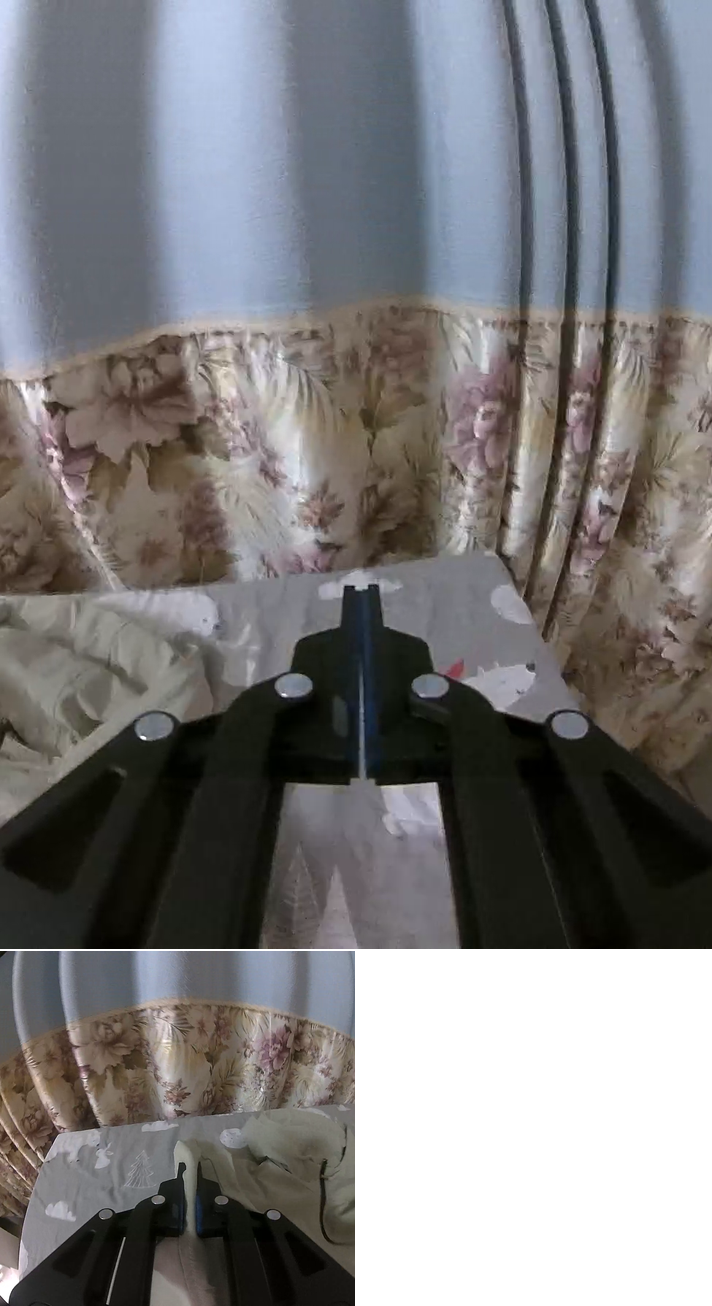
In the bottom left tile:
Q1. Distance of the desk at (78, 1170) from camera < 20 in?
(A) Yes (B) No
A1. A

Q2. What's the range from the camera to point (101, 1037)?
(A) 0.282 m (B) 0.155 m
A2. A

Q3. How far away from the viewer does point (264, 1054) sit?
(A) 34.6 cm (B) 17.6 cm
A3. A

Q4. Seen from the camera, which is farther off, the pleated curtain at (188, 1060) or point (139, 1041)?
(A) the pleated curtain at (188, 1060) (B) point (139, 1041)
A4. B

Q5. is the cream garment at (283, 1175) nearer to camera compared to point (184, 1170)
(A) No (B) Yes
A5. A

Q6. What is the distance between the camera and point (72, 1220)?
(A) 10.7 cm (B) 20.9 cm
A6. B

